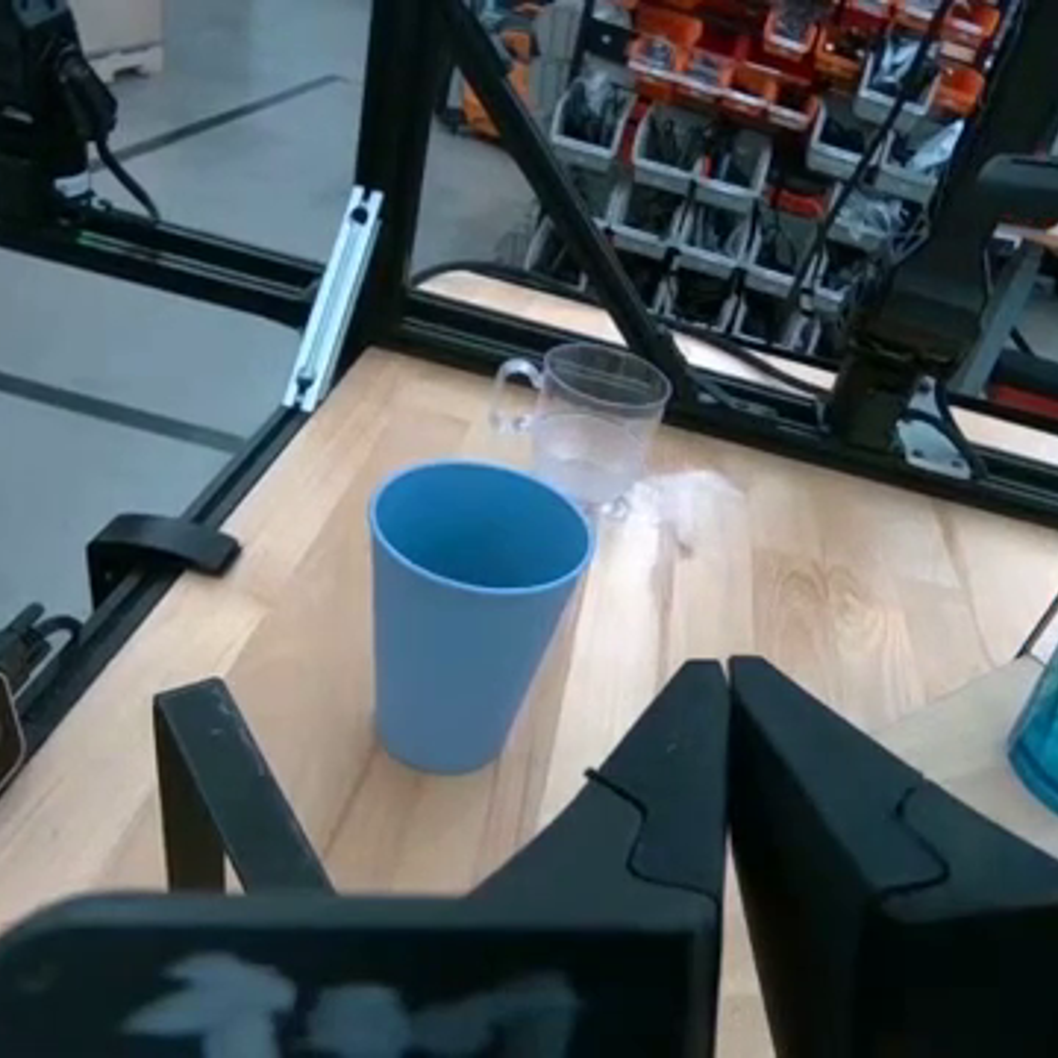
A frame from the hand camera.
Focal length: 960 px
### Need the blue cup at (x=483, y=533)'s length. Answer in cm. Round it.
approximately 12cm

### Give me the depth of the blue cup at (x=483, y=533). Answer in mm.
approximately 385mm

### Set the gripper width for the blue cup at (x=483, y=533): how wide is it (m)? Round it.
approximately 0.07m

